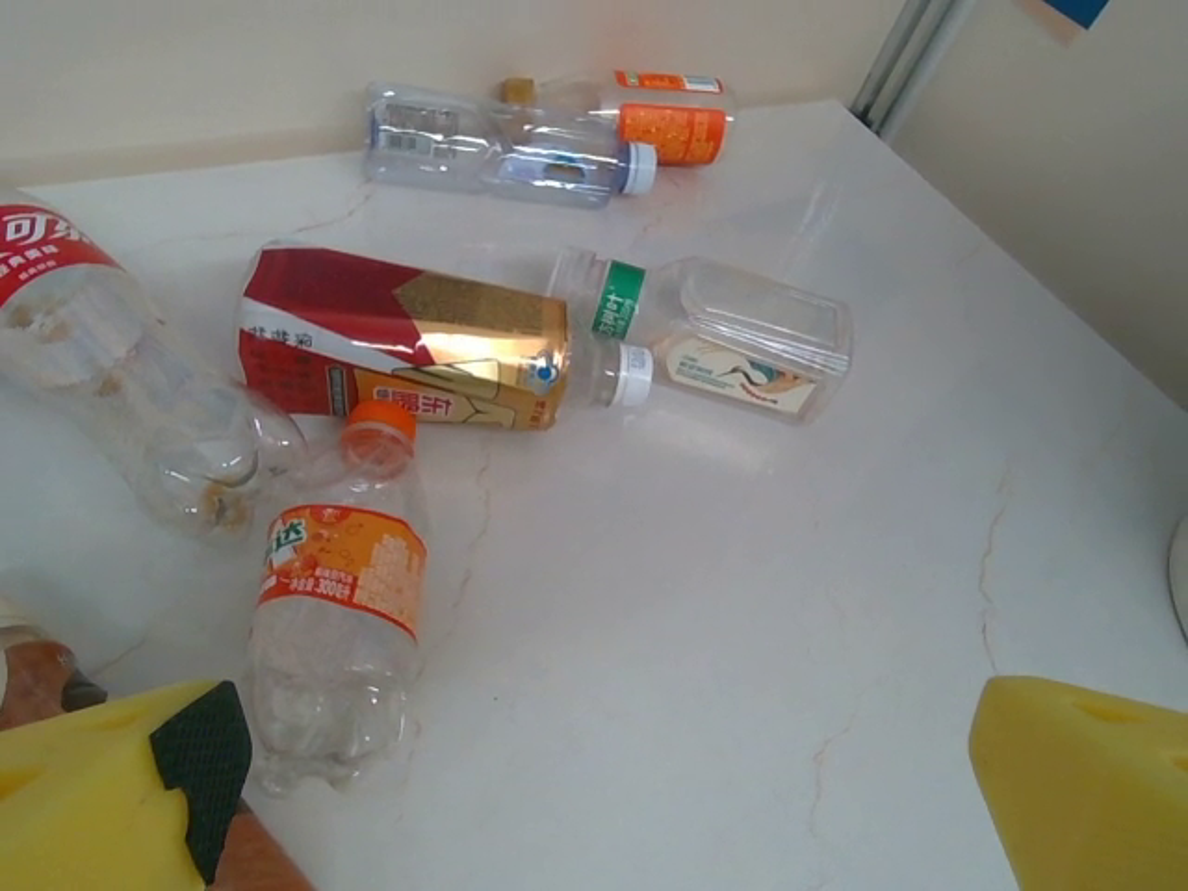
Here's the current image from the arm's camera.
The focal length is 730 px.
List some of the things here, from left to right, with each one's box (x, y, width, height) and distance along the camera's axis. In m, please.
- clear plastic bottle: [0, 187, 303, 349], 0.264 m
- clear plastic bottle: [247, 401, 180, 393], 0.236 m
- clear plastic bottle: [366, 84, 289, 124], 0.424 m
- clear plastic bottle: [501, 71, 234, 94], 0.489 m
- clear plastic bottle: [549, 249, 303, 172], 0.368 m

